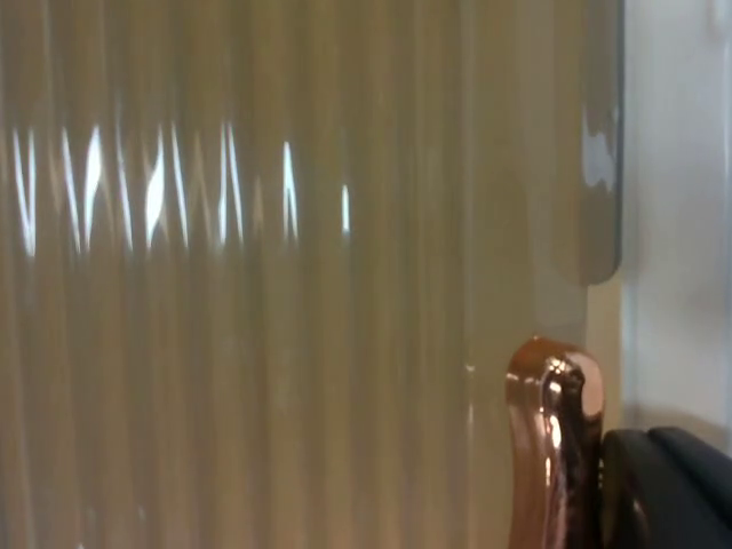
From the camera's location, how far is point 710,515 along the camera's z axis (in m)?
0.09

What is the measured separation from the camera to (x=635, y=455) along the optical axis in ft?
0.35

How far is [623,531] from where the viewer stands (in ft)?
0.33

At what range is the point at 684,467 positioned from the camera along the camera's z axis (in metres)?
0.10

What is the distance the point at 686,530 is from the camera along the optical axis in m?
0.09

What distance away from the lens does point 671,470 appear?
100 millimetres

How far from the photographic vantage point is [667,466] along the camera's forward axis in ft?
0.33

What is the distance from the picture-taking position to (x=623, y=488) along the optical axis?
101 millimetres
